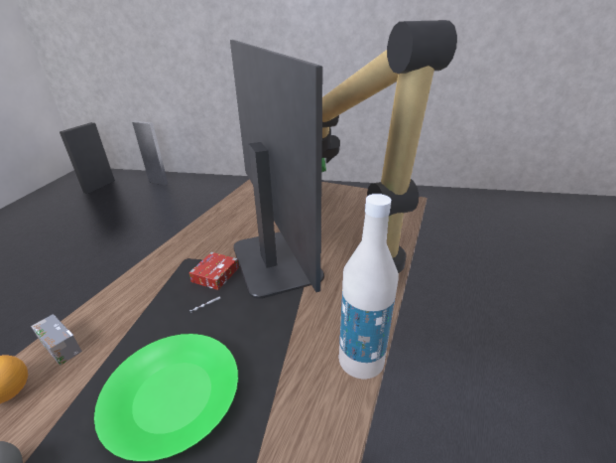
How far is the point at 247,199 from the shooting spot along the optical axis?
108.9 cm

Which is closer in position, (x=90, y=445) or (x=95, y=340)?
(x=90, y=445)

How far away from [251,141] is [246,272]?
0.296 m

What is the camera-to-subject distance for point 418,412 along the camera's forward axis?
142.7cm

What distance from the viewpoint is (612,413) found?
1415 millimetres

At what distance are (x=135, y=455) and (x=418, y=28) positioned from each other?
69.7cm

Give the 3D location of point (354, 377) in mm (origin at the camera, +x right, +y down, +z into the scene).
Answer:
(75, 233, 553)

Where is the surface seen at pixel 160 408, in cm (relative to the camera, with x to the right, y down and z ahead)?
(-21.8, 26.2, 50.7)

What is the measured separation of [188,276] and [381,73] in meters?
0.571

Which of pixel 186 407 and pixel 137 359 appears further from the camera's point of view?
pixel 137 359

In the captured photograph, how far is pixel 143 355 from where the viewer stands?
569 mm

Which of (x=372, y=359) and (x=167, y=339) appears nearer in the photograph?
(x=372, y=359)

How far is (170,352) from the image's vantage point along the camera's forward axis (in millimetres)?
582

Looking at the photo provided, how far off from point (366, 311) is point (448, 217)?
2537mm

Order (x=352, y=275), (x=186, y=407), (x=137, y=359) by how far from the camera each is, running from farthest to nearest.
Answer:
(x=137, y=359), (x=186, y=407), (x=352, y=275)

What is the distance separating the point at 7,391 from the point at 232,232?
0.535 m

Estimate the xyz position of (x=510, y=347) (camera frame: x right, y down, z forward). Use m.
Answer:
(0.995, 0.568, 1.697)

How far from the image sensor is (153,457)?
0.433 meters

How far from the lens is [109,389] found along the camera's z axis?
0.516m

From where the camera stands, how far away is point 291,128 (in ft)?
1.599

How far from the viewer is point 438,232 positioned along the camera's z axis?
257.3 cm

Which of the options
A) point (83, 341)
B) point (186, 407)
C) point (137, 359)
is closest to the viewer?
point (186, 407)

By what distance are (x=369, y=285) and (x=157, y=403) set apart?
1.195 ft
